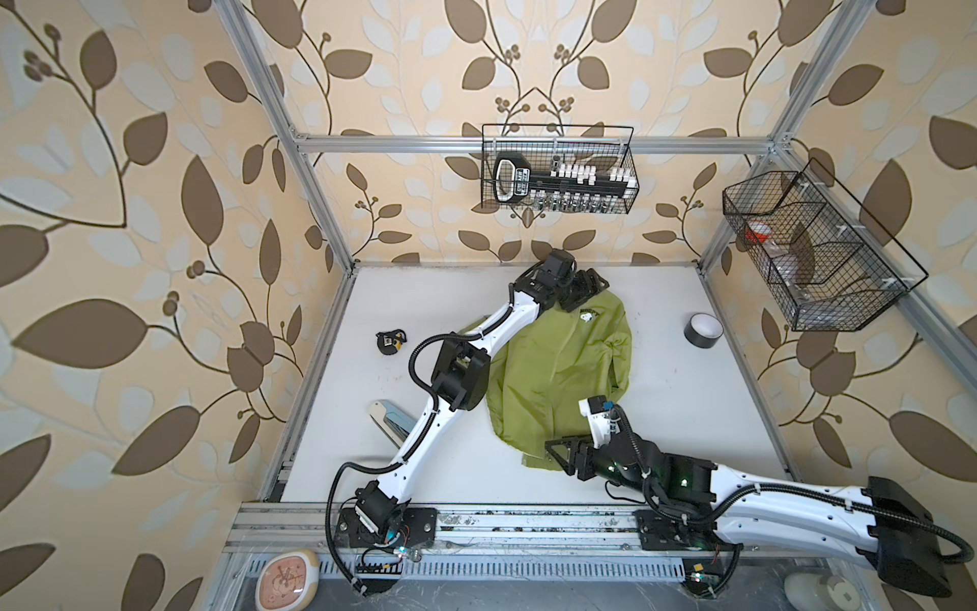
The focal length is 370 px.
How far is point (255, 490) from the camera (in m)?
0.840
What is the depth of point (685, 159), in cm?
98.1
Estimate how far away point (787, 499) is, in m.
0.503
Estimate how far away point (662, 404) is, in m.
0.913
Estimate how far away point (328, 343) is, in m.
1.074
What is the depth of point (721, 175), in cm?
101.4
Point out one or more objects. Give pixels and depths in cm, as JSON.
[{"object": "grey tape roll", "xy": [701, 330], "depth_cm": 105.9}, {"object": "black socket set rail", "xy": [559, 187], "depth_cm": 86.0}, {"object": "white round device", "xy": [810, 591], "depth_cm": 63.8}]
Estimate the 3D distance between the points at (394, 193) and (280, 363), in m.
0.538
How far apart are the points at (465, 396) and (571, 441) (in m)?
0.212
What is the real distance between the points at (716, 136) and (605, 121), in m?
0.287
